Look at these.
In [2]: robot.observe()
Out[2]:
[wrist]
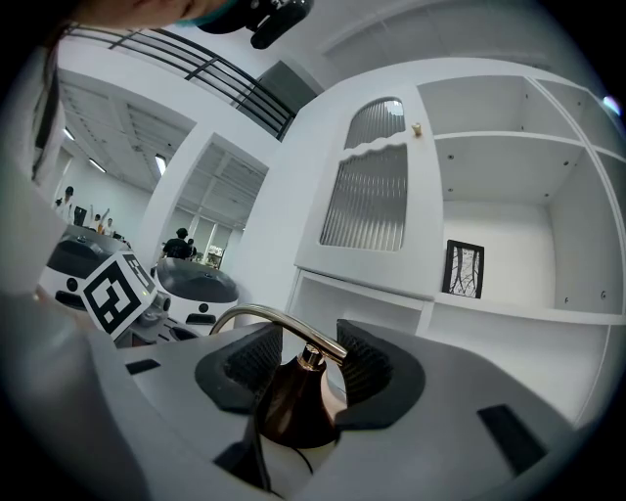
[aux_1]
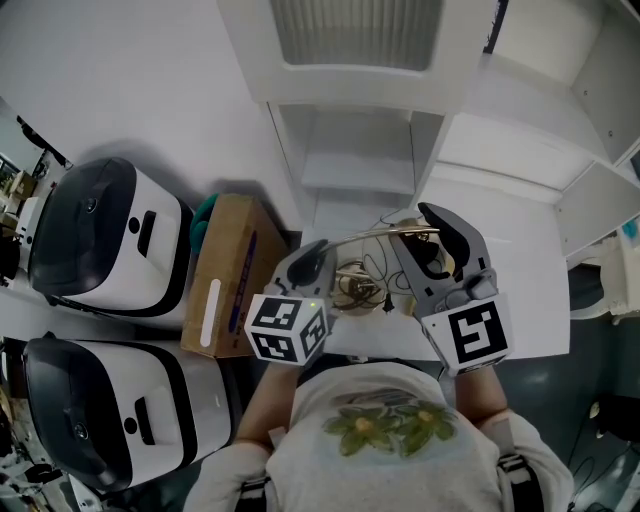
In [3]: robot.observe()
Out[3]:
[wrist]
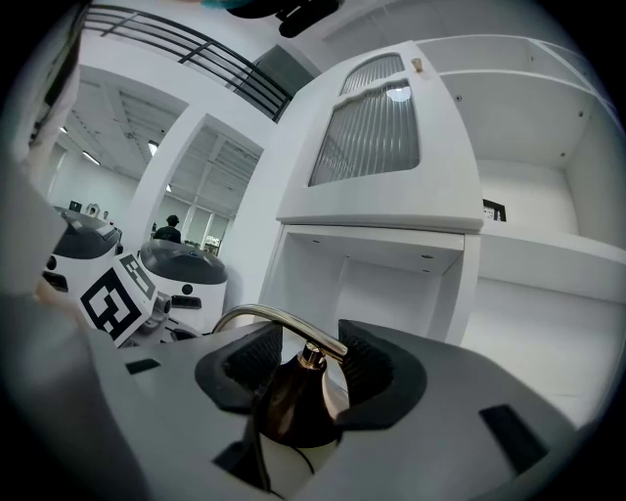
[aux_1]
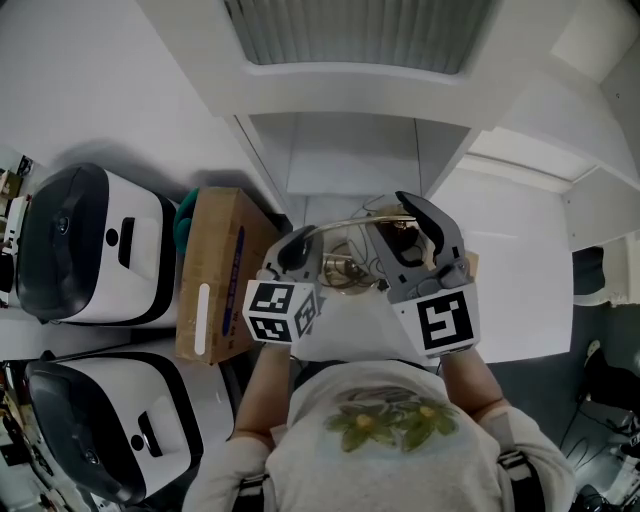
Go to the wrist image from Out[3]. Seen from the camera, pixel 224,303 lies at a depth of 3.3 feet.
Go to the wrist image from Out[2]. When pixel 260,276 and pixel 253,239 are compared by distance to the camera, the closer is pixel 260,276.
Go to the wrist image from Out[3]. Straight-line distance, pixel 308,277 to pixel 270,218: 2.1 feet.
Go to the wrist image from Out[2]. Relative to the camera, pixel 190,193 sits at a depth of 9.5 feet.
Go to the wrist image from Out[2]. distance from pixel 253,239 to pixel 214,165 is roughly 5.4 feet
